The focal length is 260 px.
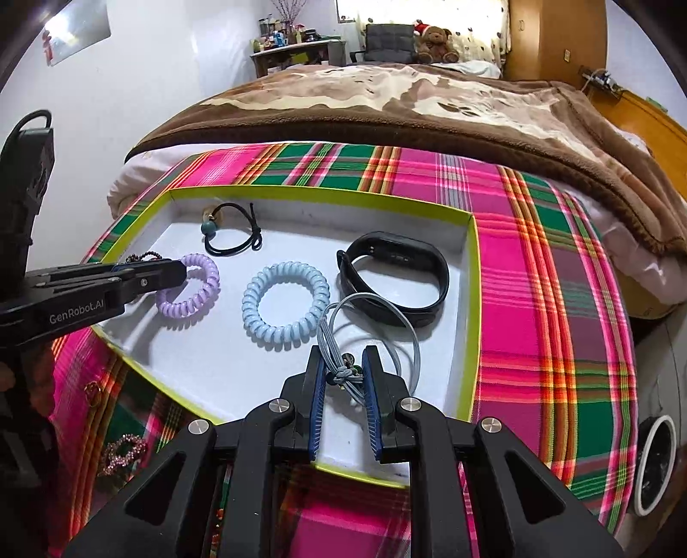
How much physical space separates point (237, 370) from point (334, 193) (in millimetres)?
128

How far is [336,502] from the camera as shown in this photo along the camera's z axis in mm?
91

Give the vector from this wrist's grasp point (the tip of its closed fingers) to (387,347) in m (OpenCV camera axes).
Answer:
(0.023, -0.006, 0.006)

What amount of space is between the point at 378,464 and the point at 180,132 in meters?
0.729

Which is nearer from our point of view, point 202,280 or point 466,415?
point 466,415

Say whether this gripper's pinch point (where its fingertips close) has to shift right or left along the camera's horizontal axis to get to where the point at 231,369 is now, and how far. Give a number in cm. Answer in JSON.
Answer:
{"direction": "left", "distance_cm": 6.2}

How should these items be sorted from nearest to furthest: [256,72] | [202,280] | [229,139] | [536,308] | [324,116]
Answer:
1. [536,308]
2. [202,280]
3. [324,116]
4. [229,139]
5. [256,72]

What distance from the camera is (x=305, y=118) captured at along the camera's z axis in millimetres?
400

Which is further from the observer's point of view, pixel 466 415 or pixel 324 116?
pixel 324 116

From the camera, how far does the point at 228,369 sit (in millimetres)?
133

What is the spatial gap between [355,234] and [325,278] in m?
0.046

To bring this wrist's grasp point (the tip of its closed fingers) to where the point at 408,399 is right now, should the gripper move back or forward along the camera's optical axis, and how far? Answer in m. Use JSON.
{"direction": "back", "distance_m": 0.053}

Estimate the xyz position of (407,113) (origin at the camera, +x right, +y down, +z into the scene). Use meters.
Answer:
(0.142, -0.376, 0.466)

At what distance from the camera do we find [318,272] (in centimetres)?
15.9

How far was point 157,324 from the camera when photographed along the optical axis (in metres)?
0.154

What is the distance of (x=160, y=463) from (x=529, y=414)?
0.157 meters

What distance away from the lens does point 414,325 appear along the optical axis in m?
0.136

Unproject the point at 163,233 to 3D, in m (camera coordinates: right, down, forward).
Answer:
(-0.182, -0.057, 0.223)

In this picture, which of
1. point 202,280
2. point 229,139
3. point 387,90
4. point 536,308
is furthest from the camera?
point 387,90

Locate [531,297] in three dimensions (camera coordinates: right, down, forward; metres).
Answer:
(0.125, 0.006, 0.142)

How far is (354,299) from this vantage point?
0.139m

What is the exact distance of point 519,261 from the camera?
0.160m

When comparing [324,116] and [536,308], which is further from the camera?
[324,116]

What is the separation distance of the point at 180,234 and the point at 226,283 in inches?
3.94

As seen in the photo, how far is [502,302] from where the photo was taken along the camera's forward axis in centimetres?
14.4

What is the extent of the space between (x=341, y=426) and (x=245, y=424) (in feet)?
0.201

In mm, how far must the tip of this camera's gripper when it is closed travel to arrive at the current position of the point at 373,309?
31
